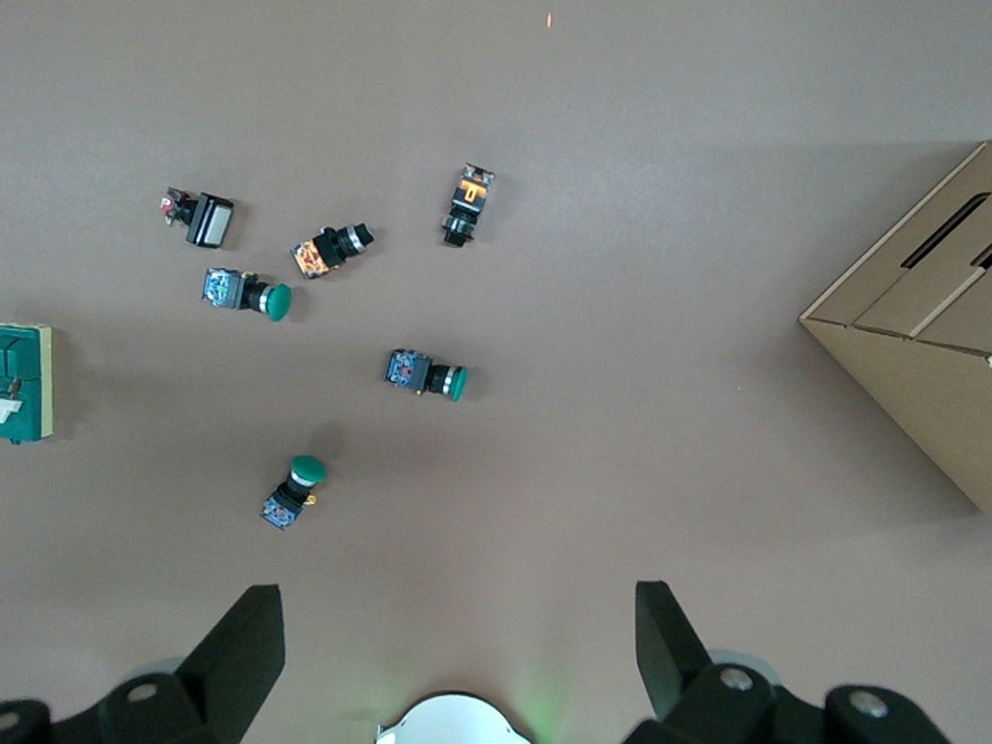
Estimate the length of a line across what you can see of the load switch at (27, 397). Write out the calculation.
Physical size ≈ 12.0 cm
Edges: (27, 326), (27, 440)
Size in pixels = 440 - 326 = 114 px
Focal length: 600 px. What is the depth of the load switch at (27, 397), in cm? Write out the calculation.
Distance = focal length · physical size / size in pixels = 600 · 12.0 / 114 = 63.2 cm
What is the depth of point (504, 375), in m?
0.633
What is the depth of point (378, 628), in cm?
69.2
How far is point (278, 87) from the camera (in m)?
0.581
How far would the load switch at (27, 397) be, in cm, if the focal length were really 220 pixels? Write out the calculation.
Distance = focal length · physical size / size in pixels = 220 · 12.0 / 114 = 23.2 cm
